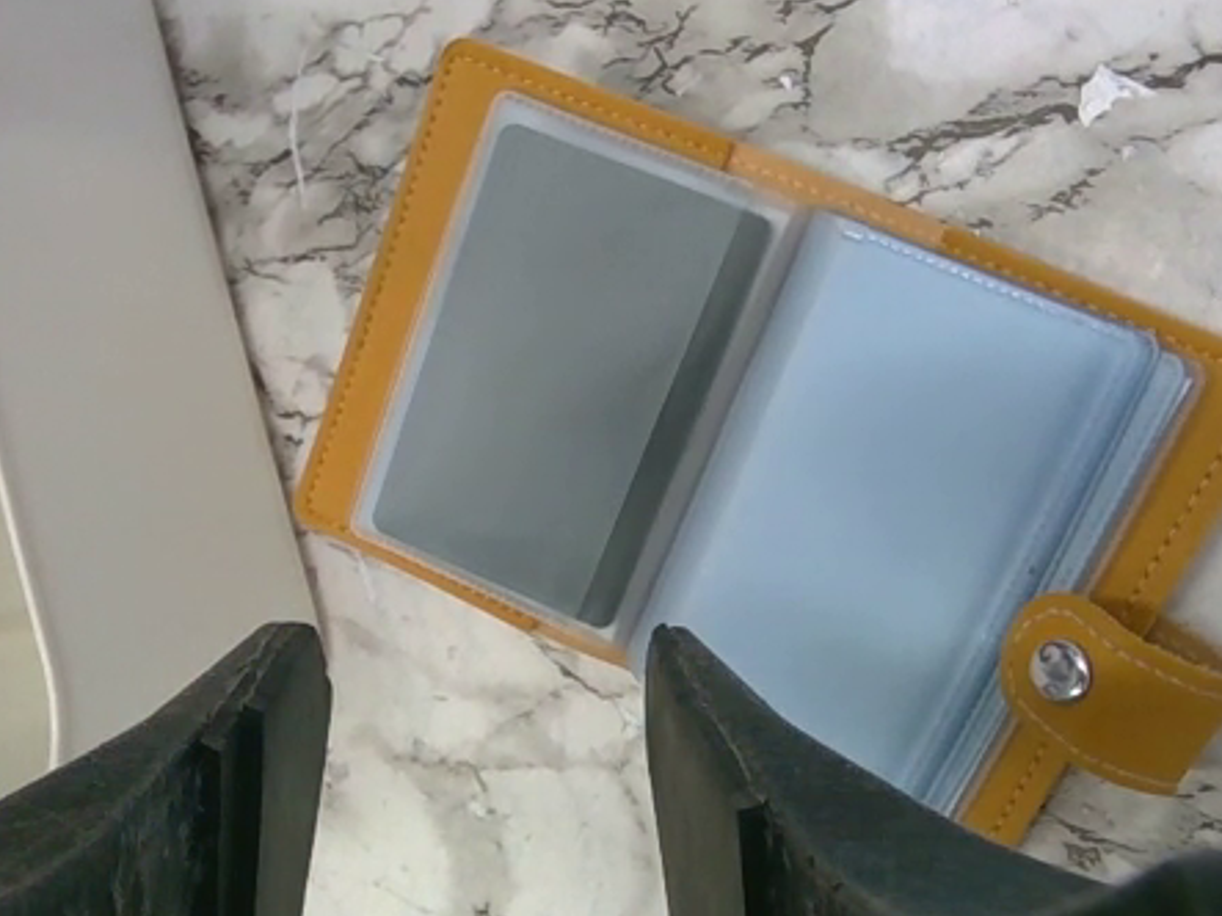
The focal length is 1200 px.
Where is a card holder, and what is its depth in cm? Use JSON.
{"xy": [732, 409], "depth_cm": 22.1}
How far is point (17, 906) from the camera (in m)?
0.065
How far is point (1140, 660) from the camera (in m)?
0.170
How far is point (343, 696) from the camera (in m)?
0.309
